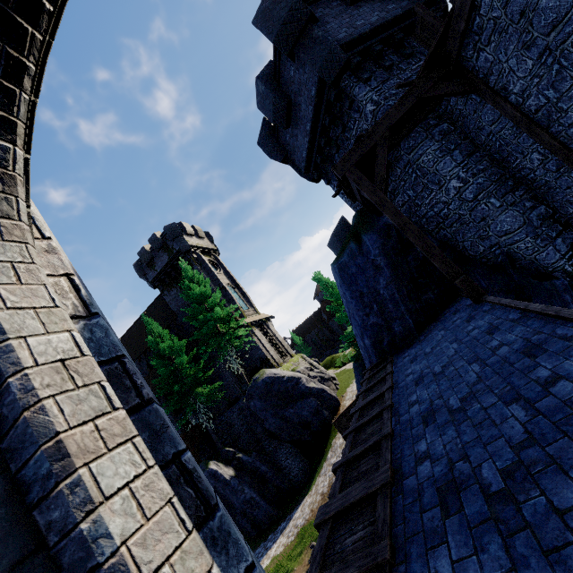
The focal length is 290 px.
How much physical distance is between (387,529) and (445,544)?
62cm

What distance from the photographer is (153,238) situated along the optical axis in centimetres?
3250

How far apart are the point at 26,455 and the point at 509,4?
806 centimetres

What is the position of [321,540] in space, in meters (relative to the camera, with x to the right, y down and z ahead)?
(0.39, 2.77, 3.13)

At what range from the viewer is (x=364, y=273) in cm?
923

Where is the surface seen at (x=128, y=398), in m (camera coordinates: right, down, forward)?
(-0.65, 0.46, 1.18)

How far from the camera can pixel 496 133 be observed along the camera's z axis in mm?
7656

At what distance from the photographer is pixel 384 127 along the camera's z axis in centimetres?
750

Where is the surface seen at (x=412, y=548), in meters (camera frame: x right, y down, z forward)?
(0.99, 2.07, 2.27)

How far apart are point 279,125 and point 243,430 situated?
955 inches

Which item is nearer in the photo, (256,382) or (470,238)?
(470,238)

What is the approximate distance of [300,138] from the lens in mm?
12539

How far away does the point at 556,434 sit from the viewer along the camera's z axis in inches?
87.4

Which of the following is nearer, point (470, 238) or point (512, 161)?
point (512, 161)

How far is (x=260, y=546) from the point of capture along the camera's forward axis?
18.9 meters

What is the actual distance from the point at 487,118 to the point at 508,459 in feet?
27.8

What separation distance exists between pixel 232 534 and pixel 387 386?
222 inches

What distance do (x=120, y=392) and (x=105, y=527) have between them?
62cm

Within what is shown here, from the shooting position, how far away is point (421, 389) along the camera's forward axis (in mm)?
4883

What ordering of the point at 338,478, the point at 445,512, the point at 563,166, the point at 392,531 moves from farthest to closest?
the point at 563,166
the point at 338,478
the point at 392,531
the point at 445,512

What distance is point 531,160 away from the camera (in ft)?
24.2

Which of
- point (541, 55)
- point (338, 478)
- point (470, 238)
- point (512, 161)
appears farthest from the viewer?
point (470, 238)

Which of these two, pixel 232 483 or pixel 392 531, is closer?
pixel 392 531
